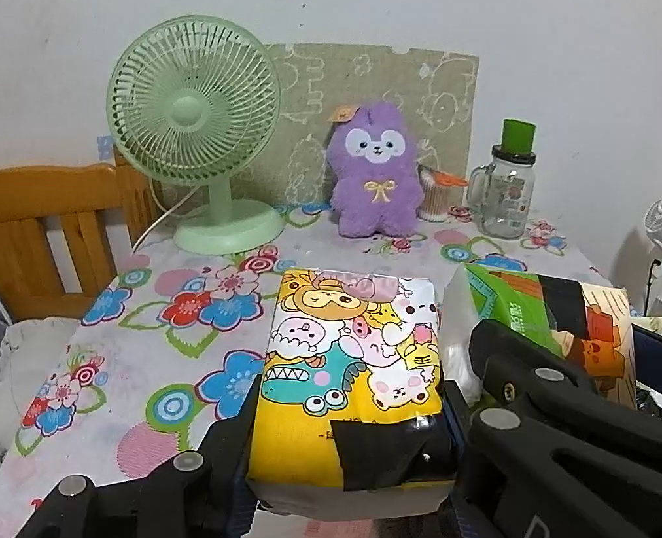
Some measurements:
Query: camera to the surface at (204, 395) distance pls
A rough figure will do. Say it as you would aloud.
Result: thirty-three centimetres
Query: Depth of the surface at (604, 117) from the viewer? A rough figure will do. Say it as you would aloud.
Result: sixty-four centimetres
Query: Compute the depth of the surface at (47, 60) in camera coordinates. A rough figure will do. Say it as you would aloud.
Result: fifty-five centimetres
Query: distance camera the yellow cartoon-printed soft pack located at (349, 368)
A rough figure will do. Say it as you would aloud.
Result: ten centimetres
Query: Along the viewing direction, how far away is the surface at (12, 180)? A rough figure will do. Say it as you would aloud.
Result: sixty-two centimetres
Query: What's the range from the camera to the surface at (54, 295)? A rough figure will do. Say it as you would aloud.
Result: seventy-seven centimetres
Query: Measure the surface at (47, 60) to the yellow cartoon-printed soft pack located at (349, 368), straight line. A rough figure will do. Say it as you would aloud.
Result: eighty-two centimetres
